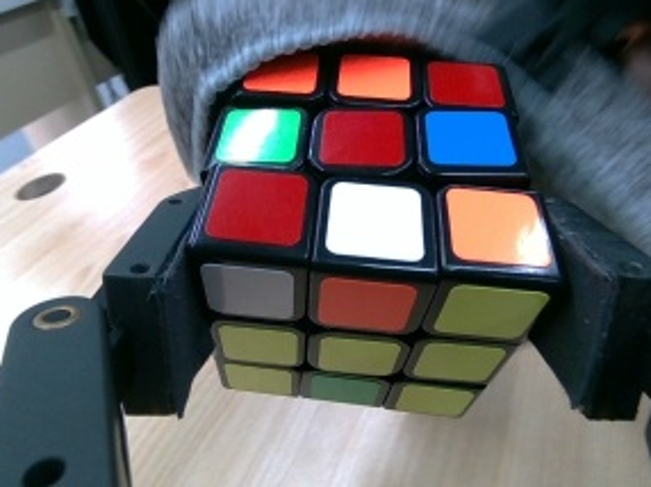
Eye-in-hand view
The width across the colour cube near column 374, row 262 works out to 6.1 cm.
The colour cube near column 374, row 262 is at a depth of 8.0 cm.
